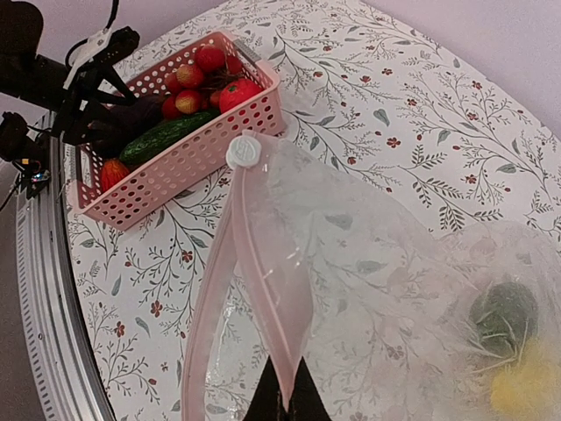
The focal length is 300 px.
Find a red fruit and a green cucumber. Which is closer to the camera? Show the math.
Red fruit: at (242, 89), depth ≈ 34.8 cm
Green cucumber: at (164, 135), depth ≈ 38.9 cm
Depths: 34.8 < 38.9
Answer: red fruit
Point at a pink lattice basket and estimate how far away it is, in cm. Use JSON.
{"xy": [197, 155], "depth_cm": 34.1}
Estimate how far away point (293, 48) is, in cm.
47.5
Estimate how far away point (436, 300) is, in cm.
25.9
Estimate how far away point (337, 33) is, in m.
0.47
